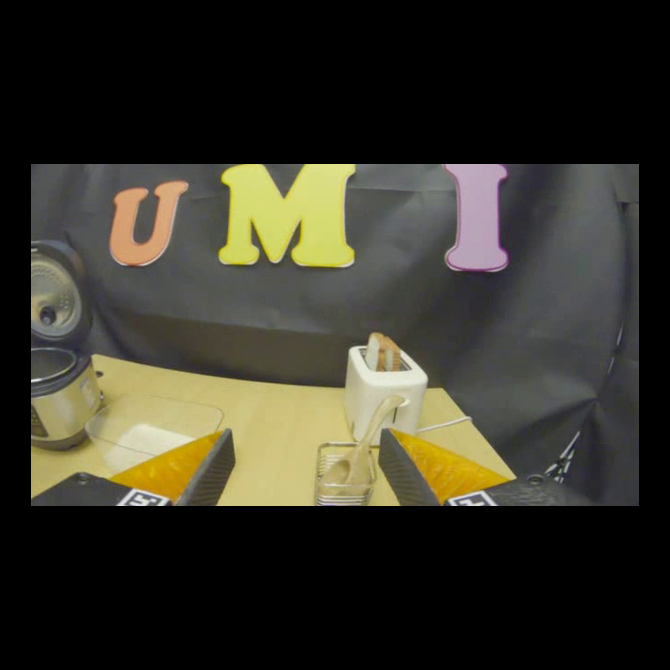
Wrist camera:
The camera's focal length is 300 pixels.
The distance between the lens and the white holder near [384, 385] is 47.3 centimeters.
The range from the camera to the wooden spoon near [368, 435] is 41.2 centimeters.
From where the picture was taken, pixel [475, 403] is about 70.1 centimeters away.
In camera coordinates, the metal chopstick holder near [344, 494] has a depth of 33.7 centimeters.
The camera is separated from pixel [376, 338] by 58.5 centimeters.
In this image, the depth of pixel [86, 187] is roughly 70.7 centimeters.
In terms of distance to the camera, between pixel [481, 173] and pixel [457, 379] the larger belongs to pixel [457, 379].
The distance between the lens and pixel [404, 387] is 47.5 centimeters.
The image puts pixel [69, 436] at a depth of 31.6 centimeters.
